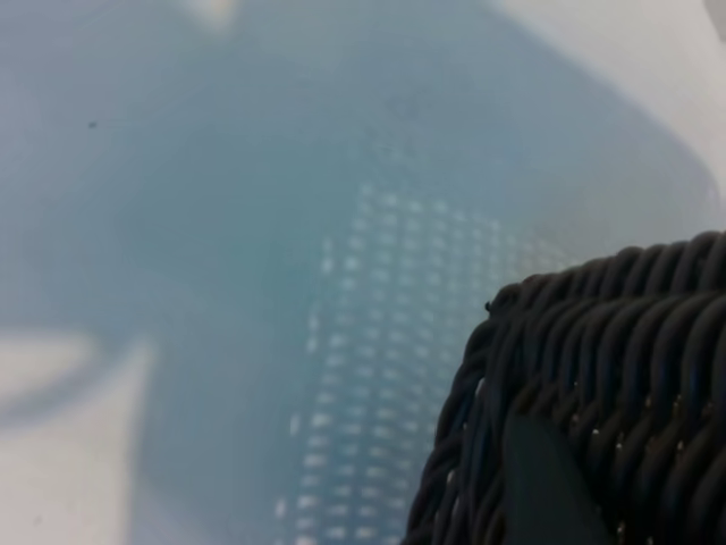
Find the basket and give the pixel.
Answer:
(635, 342)

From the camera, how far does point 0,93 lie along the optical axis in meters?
0.100
